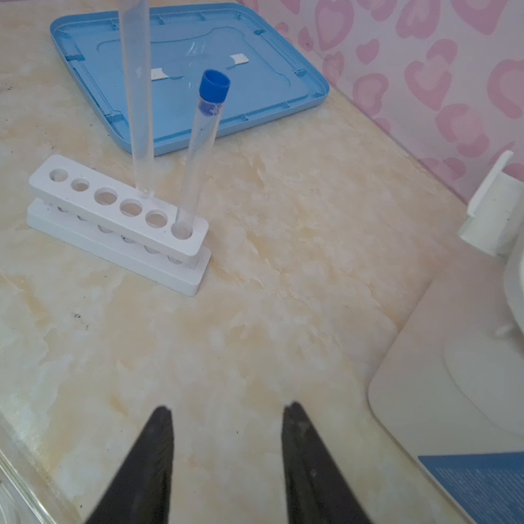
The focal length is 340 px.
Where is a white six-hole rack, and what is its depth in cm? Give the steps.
Position in the image: (89, 209)
Opposite edges: (28, 183), (208, 262)
Span in pixels = √((208 − 28)² + (262 − 183)²) = 197 px
Real span ≈ 15.3 cm
Distance from the camera = focal length × real span / span in pixels = 340 × 15.3 / 197 = 26.4 cm
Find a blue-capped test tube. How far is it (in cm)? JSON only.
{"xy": [213, 89], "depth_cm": 18.4}
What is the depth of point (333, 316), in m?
0.315
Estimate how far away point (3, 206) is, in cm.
29.8
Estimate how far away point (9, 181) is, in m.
0.311
